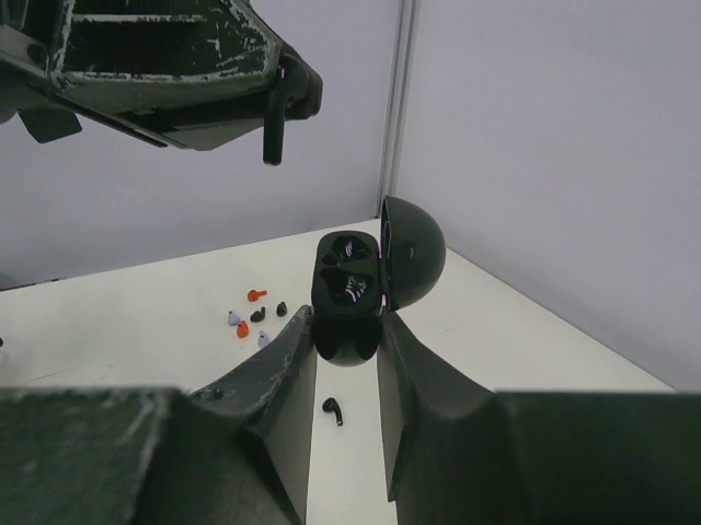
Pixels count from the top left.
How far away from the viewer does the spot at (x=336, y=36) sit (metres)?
about 0.755 m
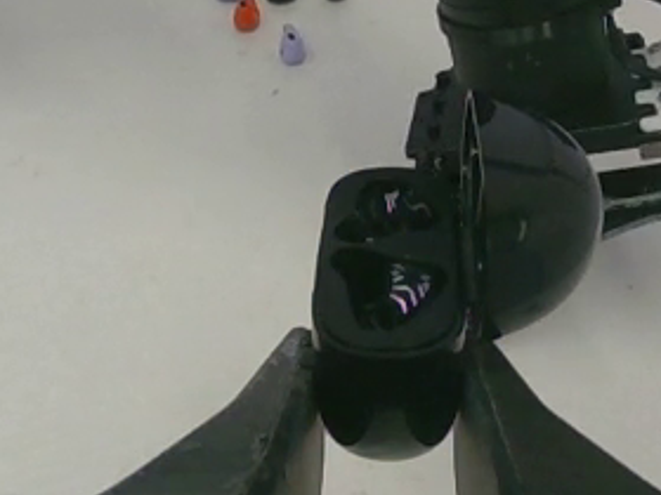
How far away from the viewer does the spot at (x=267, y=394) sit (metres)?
about 0.116 m
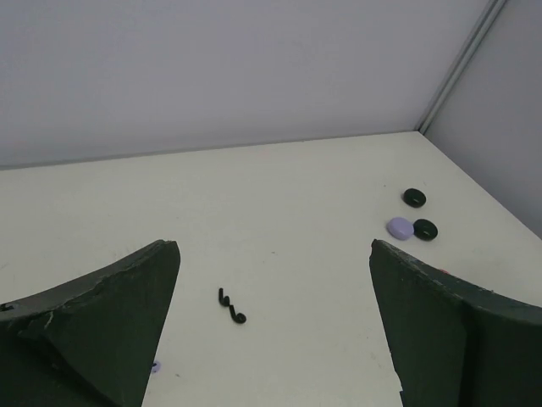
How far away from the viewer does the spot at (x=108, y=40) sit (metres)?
about 0.518 m
